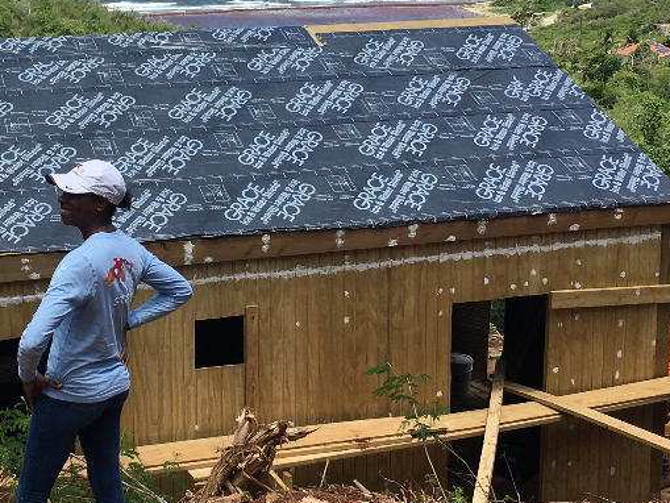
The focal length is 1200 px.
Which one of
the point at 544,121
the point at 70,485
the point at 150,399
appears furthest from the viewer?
the point at 544,121

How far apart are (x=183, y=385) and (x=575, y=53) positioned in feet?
153

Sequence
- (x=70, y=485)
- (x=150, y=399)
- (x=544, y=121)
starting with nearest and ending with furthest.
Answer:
(x=70, y=485) < (x=150, y=399) < (x=544, y=121)

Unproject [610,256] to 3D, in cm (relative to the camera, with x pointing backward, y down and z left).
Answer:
(-1071, 4, -234)

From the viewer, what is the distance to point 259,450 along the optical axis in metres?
8.32

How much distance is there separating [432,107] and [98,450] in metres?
6.08

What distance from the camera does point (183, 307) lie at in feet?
30.6

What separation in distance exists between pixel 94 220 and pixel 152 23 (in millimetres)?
59080

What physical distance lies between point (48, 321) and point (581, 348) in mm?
6544

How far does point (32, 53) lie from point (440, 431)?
4916mm

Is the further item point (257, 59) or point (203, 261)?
point (257, 59)

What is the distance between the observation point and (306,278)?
9.70 meters

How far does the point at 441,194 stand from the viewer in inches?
397

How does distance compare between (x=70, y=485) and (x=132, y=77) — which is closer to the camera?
(x=70, y=485)

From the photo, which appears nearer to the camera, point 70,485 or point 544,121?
point 70,485

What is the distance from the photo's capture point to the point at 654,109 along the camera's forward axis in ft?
128

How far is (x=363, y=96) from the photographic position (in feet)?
36.2

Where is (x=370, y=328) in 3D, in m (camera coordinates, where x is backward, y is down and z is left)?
(-10.01, 0.63, -0.28)

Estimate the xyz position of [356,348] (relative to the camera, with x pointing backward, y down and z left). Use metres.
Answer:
(-10.01, 0.80, -0.16)

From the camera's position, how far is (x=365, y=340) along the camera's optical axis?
10.0 meters

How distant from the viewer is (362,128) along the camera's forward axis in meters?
10.6

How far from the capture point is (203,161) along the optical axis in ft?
32.2

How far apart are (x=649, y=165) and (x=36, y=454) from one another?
7036 millimetres
